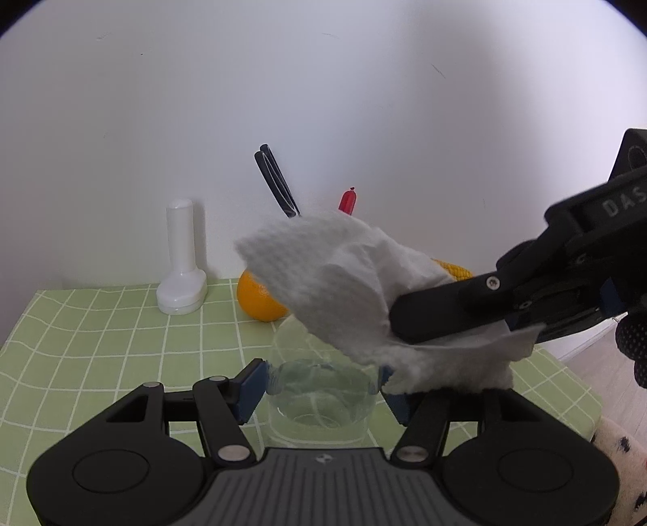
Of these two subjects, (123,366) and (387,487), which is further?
(123,366)

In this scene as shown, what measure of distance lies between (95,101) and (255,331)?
0.379 metres

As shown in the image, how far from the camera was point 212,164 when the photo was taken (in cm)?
36.1

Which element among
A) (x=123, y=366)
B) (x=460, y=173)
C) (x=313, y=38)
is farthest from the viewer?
(x=460, y=173)

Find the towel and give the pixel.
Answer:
[344, 283]

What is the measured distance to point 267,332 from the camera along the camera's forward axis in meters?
0.340

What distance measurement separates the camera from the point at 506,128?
0.485 m

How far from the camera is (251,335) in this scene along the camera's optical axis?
1.085 feet

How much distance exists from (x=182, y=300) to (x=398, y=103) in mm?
427

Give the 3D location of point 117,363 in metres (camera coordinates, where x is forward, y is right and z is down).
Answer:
(0.253, -0.206, 0.072)

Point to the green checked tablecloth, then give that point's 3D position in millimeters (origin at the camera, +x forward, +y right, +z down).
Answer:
(101, 336), at (284, -255, 52)

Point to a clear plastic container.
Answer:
(320, 395)

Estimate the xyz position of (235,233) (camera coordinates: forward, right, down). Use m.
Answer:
(0.415, -0.122, -0.083)

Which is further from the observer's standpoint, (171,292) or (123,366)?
(171,292)

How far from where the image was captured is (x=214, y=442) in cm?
6.4

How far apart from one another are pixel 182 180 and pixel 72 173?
168 mm

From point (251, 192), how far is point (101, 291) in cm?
26.7

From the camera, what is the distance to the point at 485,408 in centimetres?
7.5

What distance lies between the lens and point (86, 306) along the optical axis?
1.062 feet

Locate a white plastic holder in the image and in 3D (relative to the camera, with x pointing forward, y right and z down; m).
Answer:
[182, 267], at (0.381, -0.187, -0.033)

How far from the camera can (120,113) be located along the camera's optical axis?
0.281 meters
